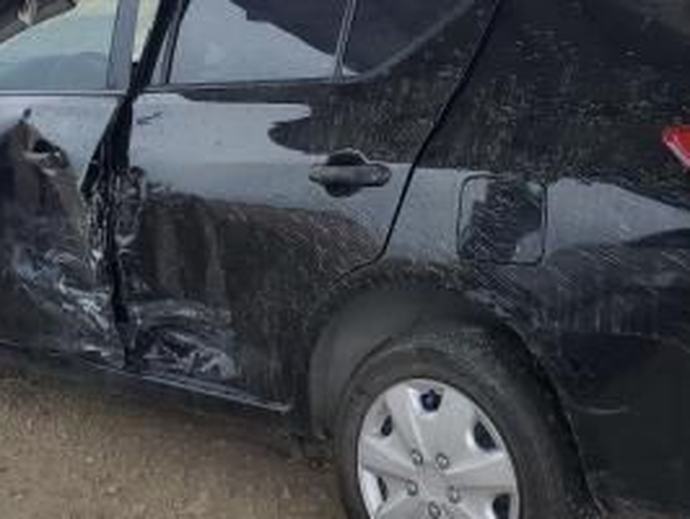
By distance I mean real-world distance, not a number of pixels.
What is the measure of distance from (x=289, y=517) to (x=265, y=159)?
1.04 m

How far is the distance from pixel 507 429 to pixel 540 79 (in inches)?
29.3

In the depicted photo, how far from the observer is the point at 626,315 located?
8.40 feet

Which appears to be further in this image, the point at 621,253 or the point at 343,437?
the point at 343,437

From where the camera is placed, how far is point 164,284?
11.3 ft

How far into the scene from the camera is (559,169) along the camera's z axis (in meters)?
2.65

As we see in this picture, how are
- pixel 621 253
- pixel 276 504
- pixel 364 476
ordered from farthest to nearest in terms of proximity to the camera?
pixel 276 504 > pixel 364 476 > pixel 621 253

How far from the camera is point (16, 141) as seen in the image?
381 centimetres

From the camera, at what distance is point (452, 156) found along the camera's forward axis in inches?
111

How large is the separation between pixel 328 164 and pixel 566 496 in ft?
3.05

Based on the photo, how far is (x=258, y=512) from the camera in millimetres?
3618

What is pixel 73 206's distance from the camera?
143 inches

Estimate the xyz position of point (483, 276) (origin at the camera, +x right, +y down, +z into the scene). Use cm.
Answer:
(29, 4, 275)

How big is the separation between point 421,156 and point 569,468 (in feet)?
2.45

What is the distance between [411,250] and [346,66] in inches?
20.1

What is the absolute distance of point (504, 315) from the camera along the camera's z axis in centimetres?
272

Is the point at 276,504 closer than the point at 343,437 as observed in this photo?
No

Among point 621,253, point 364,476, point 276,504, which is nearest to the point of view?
point 621,253

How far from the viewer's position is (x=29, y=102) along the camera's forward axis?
3823 mm

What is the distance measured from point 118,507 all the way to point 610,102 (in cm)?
187

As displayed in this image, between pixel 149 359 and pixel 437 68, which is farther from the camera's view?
pixel 149 359

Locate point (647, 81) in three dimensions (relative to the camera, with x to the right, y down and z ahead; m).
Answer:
(0.61, -0.36, 2.62)

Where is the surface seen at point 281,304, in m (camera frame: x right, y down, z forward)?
(-0.15, 0.11, 3.18)
